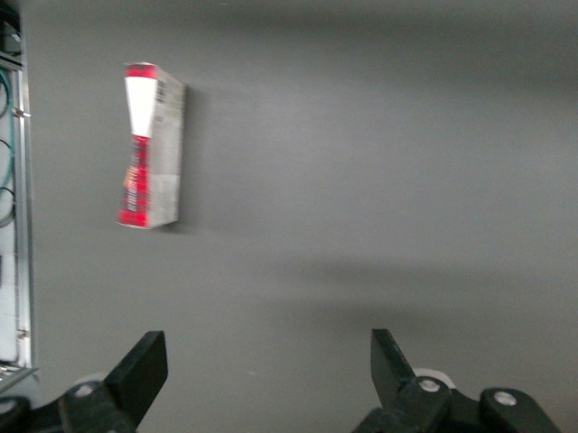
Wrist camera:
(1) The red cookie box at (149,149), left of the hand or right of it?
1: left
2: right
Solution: 1
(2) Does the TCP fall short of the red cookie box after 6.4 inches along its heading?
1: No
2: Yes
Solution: 2
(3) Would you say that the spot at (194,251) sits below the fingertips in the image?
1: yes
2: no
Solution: 2
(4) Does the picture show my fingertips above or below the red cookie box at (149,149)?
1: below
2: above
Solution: 1
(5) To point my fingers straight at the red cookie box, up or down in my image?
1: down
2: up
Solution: 2
